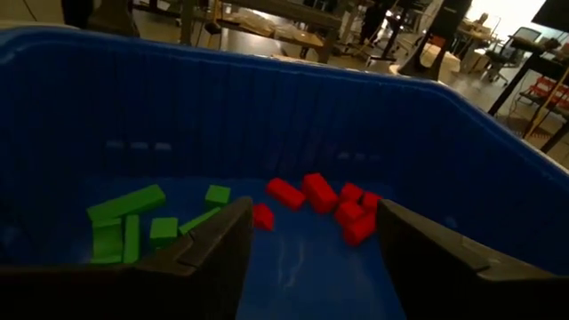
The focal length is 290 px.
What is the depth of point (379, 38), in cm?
351.2
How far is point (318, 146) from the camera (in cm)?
46.8
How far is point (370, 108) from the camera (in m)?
0.44
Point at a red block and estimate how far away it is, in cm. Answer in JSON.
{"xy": [281, 190], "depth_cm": 45.6}
